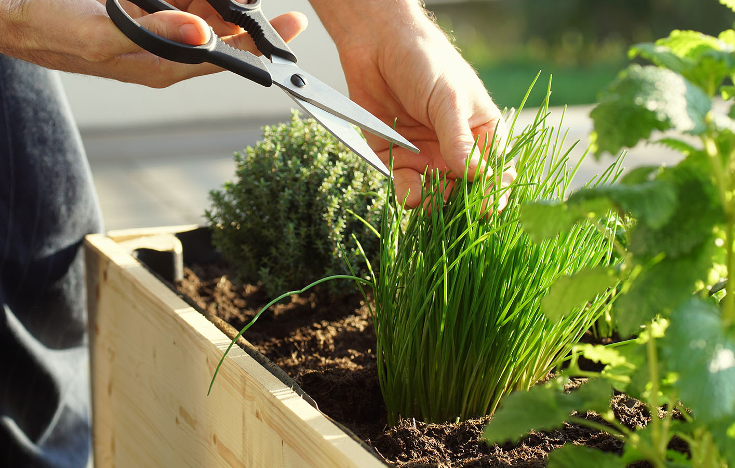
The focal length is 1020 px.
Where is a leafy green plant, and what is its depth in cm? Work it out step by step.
Pixel: (478, 286)
Opposite edges: (389, 418), (569, 148)
Size in the image = √((569 − 389)² + (418 − 148)²) = 324 px
Actual size ≈ 29.9 cm
Distance from the camera = focal length × actual size / size in the image = 1020 × 29.9 / 324 = 94.1 cm
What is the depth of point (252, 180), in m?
1.28
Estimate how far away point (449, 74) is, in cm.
107.1
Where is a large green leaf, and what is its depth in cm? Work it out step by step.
Pixel: (545, 408)
Opposite edges: (486, 427), (611, 388)
Size in the image = √((611 − 486)² + (427 − 388)²) = 131 px
Actual size ≈ 8.7 cm
Distance from the camera = focal length × actual size / size in the image = 1020 × 8.7 / 131 = 67.7 cm
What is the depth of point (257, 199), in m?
1.28
